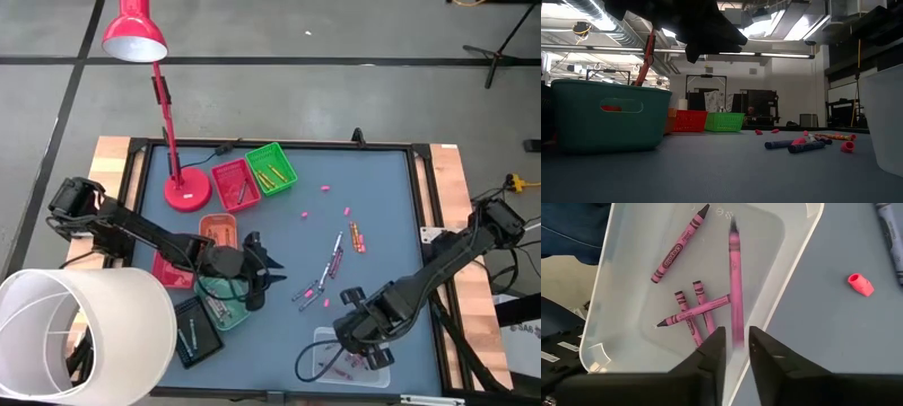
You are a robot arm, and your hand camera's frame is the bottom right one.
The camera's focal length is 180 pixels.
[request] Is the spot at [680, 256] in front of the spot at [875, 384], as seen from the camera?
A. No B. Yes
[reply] A.
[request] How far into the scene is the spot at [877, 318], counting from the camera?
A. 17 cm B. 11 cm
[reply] A.
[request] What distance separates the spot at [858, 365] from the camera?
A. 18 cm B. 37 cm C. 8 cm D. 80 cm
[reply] A.
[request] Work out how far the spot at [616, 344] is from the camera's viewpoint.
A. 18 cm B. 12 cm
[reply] A.
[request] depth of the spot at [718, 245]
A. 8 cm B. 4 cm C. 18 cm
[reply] C.
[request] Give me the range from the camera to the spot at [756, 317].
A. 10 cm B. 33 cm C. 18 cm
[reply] C.
